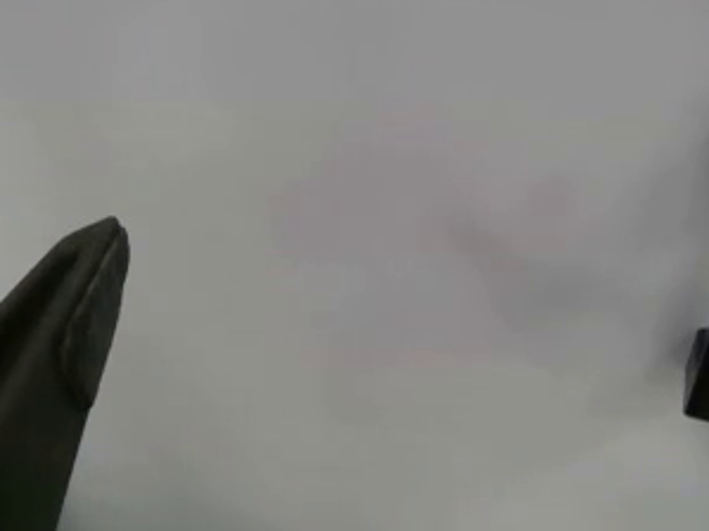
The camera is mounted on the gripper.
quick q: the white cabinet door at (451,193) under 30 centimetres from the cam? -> Yes.
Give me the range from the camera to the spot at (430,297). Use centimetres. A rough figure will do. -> 27
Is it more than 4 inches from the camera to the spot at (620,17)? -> Yes.
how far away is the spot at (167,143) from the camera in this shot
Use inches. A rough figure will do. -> 11
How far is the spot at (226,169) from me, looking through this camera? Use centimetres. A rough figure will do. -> 27
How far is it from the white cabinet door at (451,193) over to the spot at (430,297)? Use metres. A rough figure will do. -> 0.05
